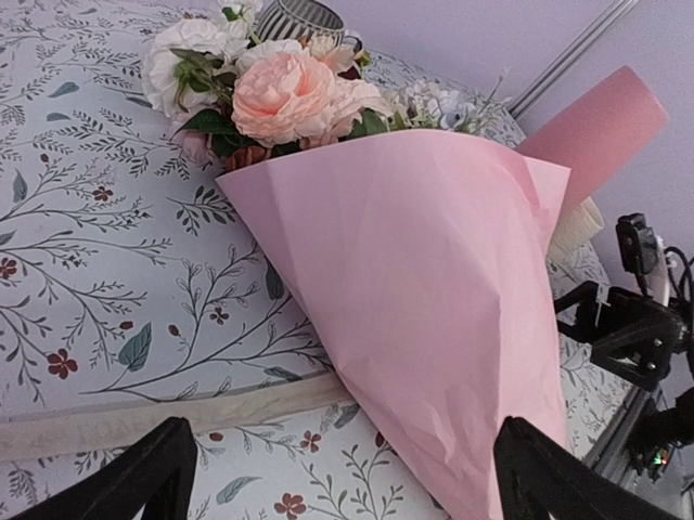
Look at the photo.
**Question:** Is the pink paper at pixel (406,238) leftwards compared to the claw?
(A) No
(B) Yes
**Answer:** (A)

**Question:** Moving forward 0.19 m along where it's aimed, does the hand stay short of the pink paper at pixel (406,238)?
(A) Yes
(B) No
**Answer:** (B)

